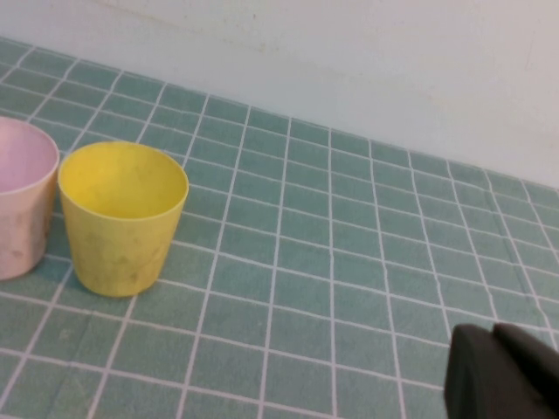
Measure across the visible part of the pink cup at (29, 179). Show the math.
Real size ≈ 9.3 cm
Endpoints: (29, 124), (29, 270)
Size in pixels = 270 - 124 = 146 px
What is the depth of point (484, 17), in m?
0.494
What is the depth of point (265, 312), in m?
0.368
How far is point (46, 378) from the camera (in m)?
0.296
